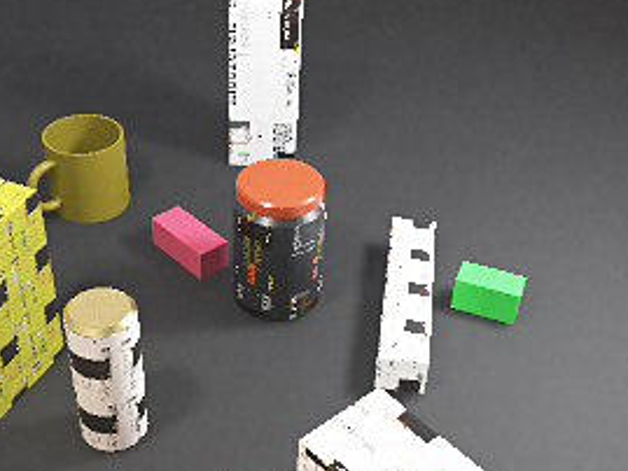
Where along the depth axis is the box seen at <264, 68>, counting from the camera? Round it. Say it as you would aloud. Ninety-nine centimetres.
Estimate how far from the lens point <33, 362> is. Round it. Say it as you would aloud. Seventy-seven centimetres.
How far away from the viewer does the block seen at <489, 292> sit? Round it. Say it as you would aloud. Eighty-six centimetres.
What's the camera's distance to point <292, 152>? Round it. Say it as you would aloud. One hundred five centimetres.
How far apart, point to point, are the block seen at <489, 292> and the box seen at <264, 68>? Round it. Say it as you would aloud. Thirty-five centimetres.
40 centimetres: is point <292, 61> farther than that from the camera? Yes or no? Yes.
